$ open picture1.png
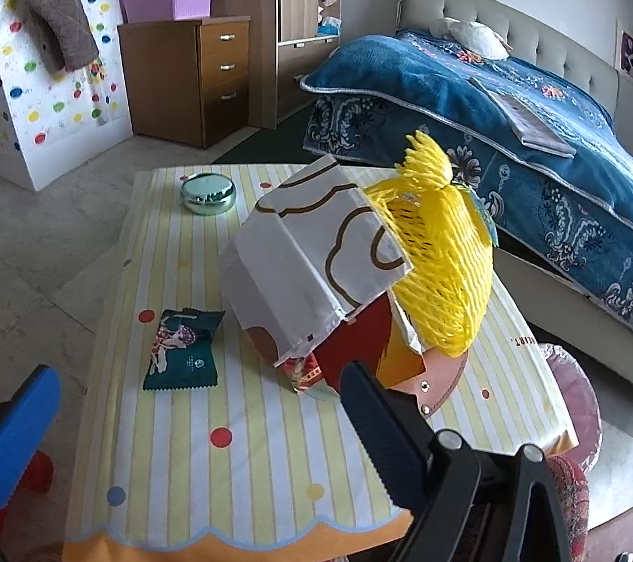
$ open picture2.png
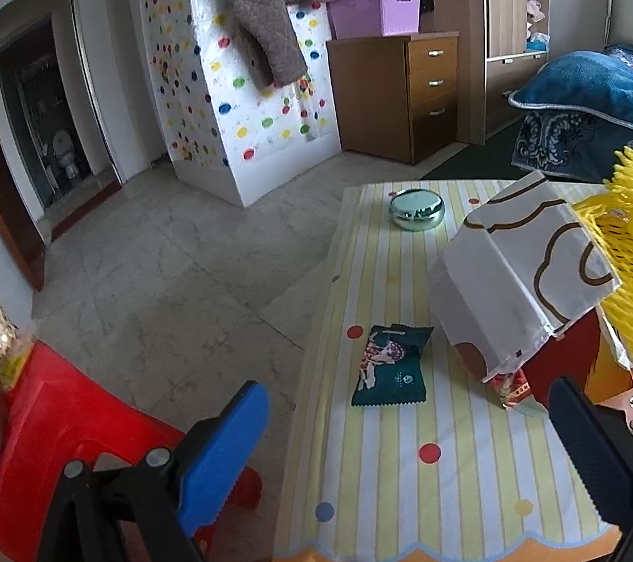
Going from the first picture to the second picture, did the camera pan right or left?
left
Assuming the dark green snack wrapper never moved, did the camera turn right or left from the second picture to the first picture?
right
